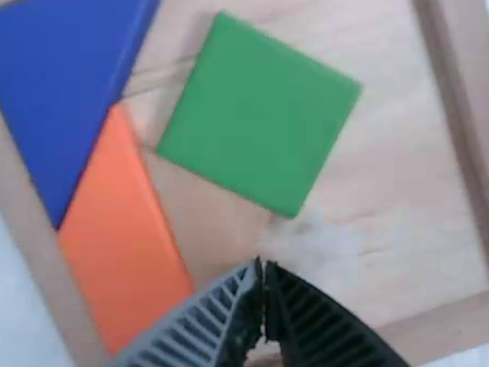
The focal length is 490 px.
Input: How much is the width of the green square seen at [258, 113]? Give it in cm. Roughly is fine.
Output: Best guess: 4 centimetres.
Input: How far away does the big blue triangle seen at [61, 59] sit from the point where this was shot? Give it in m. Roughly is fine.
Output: 0.11 metres, roughly.
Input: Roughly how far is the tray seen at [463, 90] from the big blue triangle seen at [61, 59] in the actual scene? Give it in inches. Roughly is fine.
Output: About 4 inches.
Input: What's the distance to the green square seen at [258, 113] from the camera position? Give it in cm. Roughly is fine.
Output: 12 centimetres, roughly.
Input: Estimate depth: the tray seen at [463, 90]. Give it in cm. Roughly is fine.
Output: Its depth is about 12 centimetres.
